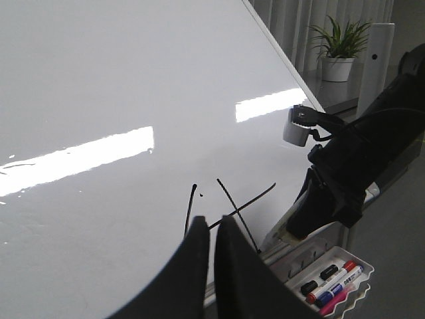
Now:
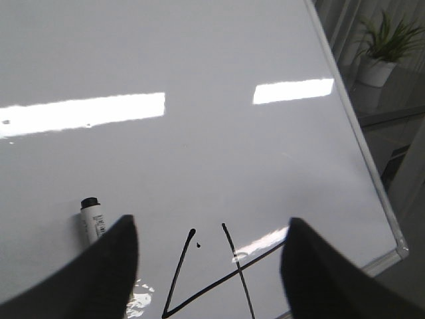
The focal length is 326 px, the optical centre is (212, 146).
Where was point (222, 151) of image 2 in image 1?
[206, 128]
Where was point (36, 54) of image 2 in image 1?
[54, 75]
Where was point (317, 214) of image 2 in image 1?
[292, 166]
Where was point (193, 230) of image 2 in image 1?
[195, 185]
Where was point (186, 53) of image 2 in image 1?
[163, 61]
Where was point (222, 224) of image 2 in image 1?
[217, 179]
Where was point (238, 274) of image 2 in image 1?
[236, 214]
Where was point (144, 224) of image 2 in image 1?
[156, 183]
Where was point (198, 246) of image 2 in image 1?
[201, 195]
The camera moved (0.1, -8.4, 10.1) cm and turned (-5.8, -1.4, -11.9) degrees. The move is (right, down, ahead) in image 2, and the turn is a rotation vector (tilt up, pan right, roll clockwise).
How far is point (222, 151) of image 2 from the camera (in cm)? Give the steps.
In image 1: (206, 128)
Lens distortion: small
Corrected for the turn = (206, 128) rotated by (5.8, 1.4, 11.9) degrees = (221, 95)
Disparity in y = 95 - 151 = -56 px
Pixels from centre = 95 - 146 = -51 px
Depth = (focal length * move down - pixels from centre * move ahead) / disparity = (326 * (-8.4) - (-51) * 10.1) / (-56) = (-2738.4 - (-515.1)) / (-56) = -2223.3 / (-56) = 39.7 cm
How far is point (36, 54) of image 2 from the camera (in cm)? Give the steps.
In image 1: (54, 75)
Lens distortion: small
Corrected for the turn = (54, 75) rotated by (5.8, 1.4, 11.9) degrees = (80, 9)
Disparity in y = 9 - 54 = -45 px
Pixels from centre = 9 - 146 = -137 px
Depth = (focal length * move down - pixels from centre * move ahead) / disparity = (326 * (-8.4) - (-137) * 10.1) / (-45) = (-2738.4 - (-1383.7)) / (-45) = -1354.7 / (-45) = 30.1 cm
